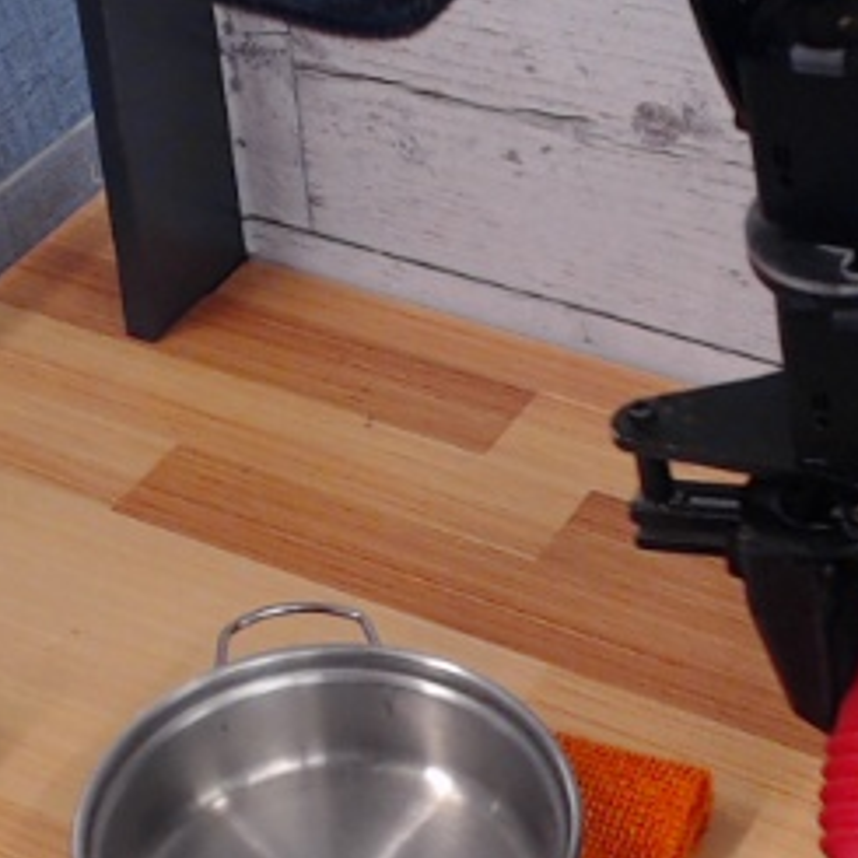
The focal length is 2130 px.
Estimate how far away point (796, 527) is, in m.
0.383
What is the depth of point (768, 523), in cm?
38.3
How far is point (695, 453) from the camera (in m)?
0.379
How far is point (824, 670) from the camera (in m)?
0.400
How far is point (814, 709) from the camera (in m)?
0.410
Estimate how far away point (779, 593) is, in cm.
38.8
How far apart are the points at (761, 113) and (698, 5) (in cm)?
1.9
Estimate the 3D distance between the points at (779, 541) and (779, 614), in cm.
1.7
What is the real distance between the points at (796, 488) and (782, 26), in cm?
9.0
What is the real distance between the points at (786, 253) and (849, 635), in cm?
9.8
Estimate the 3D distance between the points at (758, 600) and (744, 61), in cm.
10.6
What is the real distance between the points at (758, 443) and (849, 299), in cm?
5.1
